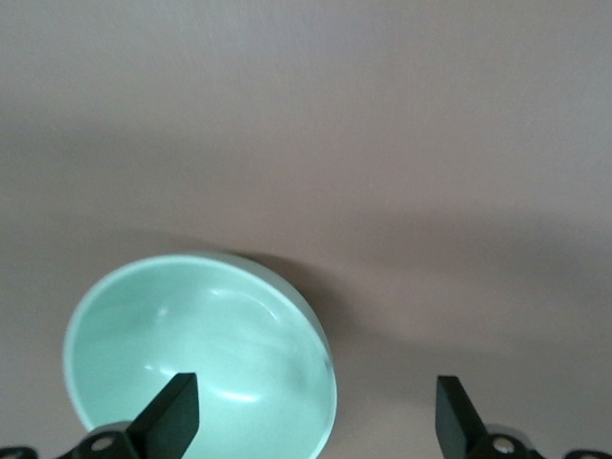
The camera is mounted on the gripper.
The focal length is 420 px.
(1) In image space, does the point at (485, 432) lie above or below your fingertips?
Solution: below
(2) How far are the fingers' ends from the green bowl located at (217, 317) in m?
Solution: 0.110 m
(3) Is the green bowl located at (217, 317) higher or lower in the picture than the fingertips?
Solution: higher
